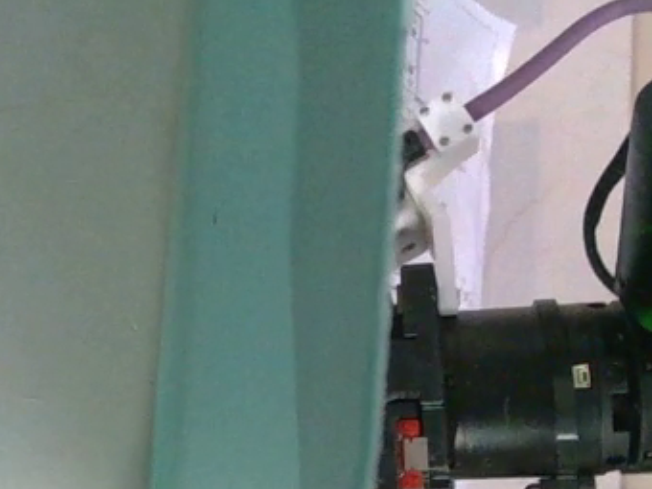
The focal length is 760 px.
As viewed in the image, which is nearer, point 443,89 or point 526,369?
point 526,369

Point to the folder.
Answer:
[284, 231]

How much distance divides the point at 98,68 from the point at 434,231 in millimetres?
128

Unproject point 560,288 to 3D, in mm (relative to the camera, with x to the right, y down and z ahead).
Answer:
(180, 35, 584)

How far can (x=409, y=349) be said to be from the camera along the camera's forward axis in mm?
220

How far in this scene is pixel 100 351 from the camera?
9.79 inches

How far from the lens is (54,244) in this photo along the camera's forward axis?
9.37 inches

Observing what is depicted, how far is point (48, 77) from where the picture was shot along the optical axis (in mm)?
241

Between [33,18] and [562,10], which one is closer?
[33,18]

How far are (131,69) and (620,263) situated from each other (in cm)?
17.3

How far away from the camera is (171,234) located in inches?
10.83

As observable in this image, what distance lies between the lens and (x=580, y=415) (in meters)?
0.222

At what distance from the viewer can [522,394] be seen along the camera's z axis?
0.223 m

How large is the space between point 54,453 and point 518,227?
14.64 inches

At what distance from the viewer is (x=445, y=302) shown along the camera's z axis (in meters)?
0.267

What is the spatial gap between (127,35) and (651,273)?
7.36 inches

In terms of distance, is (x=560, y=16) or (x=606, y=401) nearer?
(x=606, y=401)

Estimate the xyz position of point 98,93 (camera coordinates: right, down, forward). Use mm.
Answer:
(-77, -51, 256)
